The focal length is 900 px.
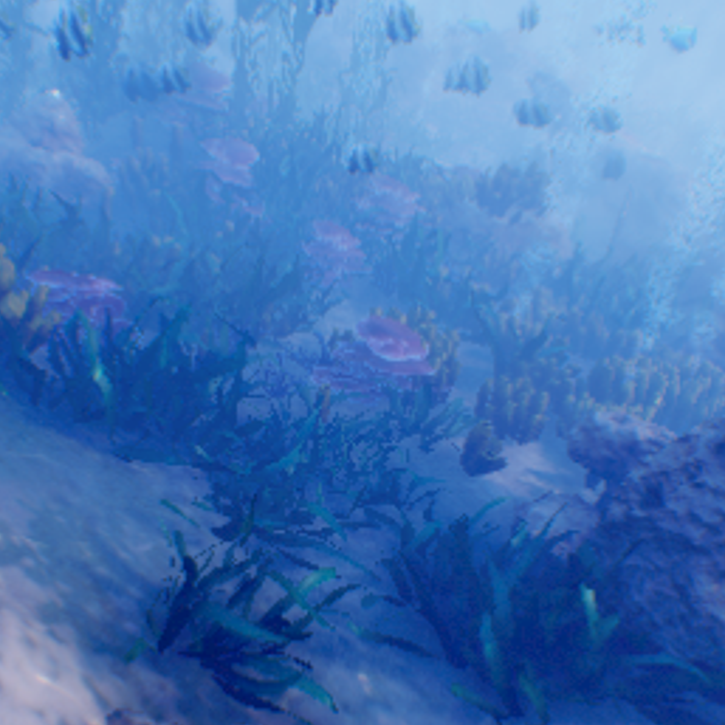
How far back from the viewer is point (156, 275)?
11874 mm

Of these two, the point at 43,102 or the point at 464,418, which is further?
the point at 43,102

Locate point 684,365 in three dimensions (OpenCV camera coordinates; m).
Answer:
(4.33, 0.11, 12.42)

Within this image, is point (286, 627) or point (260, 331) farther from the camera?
point (260, 331)

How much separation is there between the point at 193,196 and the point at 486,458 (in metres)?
6.97

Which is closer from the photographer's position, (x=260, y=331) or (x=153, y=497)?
(x=153, y=497)

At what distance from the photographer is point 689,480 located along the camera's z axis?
660cm

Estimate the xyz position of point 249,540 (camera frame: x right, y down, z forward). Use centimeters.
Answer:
(-92, 146, 714)

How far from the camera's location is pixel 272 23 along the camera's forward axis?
882 inches

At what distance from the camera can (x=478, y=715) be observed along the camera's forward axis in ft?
20.1

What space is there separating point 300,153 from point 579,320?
544cm

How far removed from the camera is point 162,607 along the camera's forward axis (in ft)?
18.8

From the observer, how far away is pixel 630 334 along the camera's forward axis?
1329cm

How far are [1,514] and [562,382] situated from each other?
7.43m

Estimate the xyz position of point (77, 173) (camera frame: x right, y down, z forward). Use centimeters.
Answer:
(-425, -272, 1368)

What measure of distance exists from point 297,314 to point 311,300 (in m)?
0.88

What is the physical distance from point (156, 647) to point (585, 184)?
19.7 m

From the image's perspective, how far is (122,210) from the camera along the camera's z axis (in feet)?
47.2

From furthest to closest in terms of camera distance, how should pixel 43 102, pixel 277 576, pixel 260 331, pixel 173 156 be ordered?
pixel 173 156 > pixel 43 102 > pixel 260 331 > pixel 277 576

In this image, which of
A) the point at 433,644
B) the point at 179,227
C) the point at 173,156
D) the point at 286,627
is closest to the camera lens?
the point at 286,627

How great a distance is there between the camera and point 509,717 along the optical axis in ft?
20.2

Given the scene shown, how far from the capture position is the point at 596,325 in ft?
43.8

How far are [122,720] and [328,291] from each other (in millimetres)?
9572
